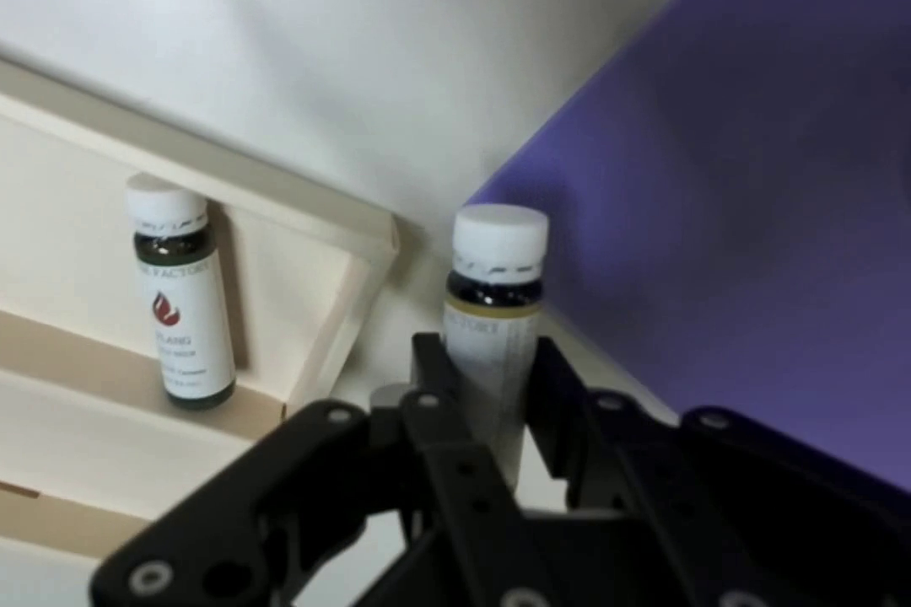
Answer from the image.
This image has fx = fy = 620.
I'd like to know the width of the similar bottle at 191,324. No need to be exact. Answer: 2 cm
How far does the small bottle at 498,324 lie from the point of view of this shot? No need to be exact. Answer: 15 cm
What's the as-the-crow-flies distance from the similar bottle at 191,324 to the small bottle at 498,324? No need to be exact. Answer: 10 cm
